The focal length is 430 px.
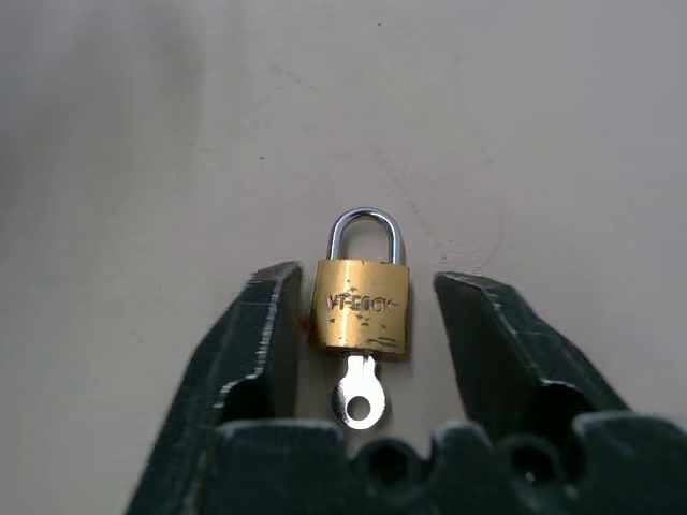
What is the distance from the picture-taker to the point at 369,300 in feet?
0.33

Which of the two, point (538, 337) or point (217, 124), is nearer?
point (538, 337)

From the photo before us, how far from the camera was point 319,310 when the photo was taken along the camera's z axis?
10.2 centimetres

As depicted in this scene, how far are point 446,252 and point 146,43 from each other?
0.396 ft

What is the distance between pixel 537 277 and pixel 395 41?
0.293 feet

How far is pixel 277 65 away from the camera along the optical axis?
5.45 inches

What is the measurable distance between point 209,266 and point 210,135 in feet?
0.14

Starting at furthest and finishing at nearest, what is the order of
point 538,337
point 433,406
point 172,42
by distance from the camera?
1. point 172,42
2. point 433,406
3. point 538,337

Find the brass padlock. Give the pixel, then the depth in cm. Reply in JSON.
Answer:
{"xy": [362, 303], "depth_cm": 10.0}

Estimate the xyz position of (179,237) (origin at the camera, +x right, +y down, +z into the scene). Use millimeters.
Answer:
(-45, -6, 119)

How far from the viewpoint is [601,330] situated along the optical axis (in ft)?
0.35

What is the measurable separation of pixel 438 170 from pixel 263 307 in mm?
75

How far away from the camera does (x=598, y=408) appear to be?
0.199ft

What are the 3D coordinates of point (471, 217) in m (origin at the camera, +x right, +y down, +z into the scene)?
(0.038, -0.011, 0.120)

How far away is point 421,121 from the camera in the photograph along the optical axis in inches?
5.15

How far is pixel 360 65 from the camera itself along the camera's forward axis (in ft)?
0.45

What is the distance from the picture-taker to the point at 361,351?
0.328 ft

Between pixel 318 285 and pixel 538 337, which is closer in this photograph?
pixel 538 337
